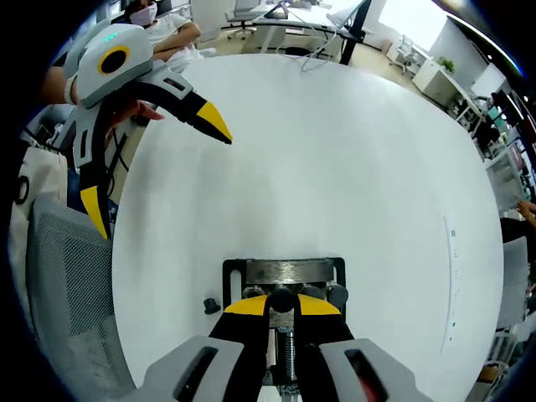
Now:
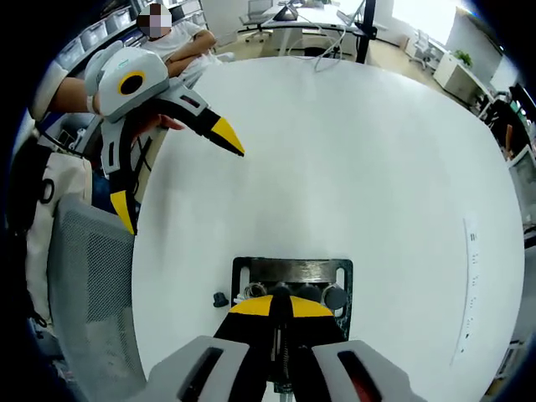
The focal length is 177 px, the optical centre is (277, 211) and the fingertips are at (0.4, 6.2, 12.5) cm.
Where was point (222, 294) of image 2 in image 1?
[213, 300]
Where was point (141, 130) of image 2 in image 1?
[117, 119]
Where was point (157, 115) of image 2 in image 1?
[136, 103]
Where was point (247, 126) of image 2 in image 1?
[232, 121]
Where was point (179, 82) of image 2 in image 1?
[163, 65]
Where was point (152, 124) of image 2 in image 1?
[129, 113]
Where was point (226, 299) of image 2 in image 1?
[217, 305]
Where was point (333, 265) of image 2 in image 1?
[330, 264]
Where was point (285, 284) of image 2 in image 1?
[283, 285]
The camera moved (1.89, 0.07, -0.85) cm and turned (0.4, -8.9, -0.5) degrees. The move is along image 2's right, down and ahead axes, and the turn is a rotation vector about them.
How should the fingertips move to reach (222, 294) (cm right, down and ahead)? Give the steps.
Same point in image 1: (213, 300)
Lens distortion: too large to triangulate
Depth by eye ≈ 18.3 cm
Right of the camera ≈ -6.4 cm
Down from the camera ≈ 9.7 cm
From the fingertips = (right, down, depth) - fingertips = (-6.4, 9.7, 18.3) - (0.4, 6.2, 12.5) = (-6.8, 3.5, 5.8) cm
Would the fingertips close on that exact spot? no
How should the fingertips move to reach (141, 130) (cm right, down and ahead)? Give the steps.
Same point in image 1: (117, 119)
Lens distortion: too large to triangulate
Depth by eye ≈ 15.3 cm
Right of the camera ≈ -16.8 cm
Down from the camera ≈ -10.1 cm
From the fingertips = (right, down, depth) - fingertips = (-16.8, -10.1, 15.3) - (0.4, 6.2, 12.5) = (-17.2, -16.3, 2.8) cm
Would the fingertips close on that exact spot? no
